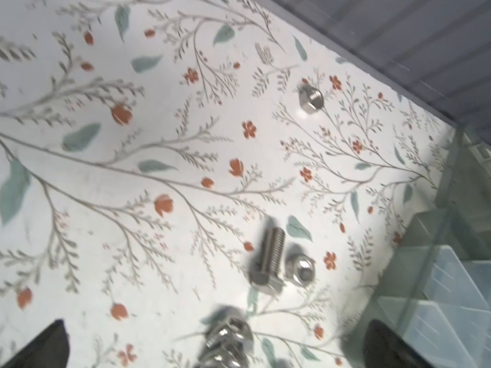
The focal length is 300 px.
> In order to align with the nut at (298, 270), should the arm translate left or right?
right
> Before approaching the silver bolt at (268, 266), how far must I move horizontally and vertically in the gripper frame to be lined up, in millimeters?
right: 45 millimeters / down: 86 millimeters
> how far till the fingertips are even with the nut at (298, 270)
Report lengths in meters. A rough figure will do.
roughly 0.13 meters
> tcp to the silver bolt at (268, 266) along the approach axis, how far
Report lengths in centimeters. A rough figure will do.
roughly 12 centimeters
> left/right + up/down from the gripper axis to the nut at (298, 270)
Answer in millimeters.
right: 74 millimeters / down: 101 millimeters
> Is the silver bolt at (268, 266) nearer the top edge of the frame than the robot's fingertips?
yes
